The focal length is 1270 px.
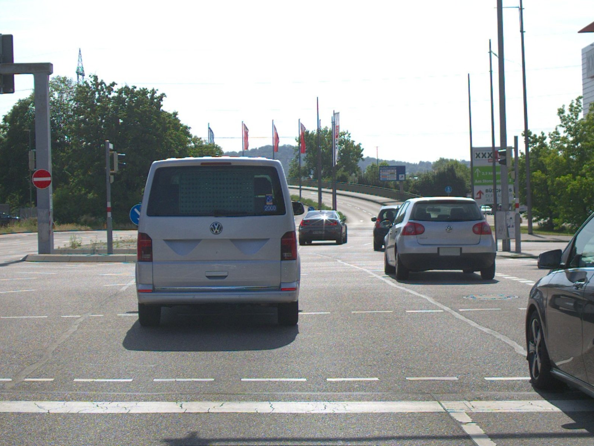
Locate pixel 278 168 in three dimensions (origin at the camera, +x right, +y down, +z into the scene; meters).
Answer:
(-0.19, -0.58, 13.69)

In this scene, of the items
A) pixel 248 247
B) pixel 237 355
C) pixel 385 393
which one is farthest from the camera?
pixel 248 247

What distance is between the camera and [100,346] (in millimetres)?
12781

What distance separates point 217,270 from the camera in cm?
1345

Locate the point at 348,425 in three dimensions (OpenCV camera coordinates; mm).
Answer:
(339, 1338, 8500)

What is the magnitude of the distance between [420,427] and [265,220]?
5369 millimetres

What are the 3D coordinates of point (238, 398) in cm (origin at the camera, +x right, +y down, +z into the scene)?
(-44, 132, 969)

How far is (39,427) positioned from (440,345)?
5.47 meters

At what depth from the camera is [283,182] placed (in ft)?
44.7

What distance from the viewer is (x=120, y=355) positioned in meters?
12.1

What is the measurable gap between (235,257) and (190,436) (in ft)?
17.8

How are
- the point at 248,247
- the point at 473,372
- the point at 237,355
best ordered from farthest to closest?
the point at 248,247 > the point at 237,355 > the point at 473,372

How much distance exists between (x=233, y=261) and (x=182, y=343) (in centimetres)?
101

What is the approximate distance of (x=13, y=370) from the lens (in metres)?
11.0

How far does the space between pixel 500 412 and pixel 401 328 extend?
215 inches

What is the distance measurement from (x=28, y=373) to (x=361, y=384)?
2898 millimetres

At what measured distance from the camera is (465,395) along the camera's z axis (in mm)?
9798

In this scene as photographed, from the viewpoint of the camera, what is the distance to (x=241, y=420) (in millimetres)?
8734

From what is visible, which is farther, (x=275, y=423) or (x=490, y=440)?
(x=275, y=423)

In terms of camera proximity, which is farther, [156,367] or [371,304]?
[371,304]

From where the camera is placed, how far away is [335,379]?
1065 centimetres

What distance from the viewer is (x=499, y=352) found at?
40.6 ft

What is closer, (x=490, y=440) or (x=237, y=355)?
(x=490, y=440)
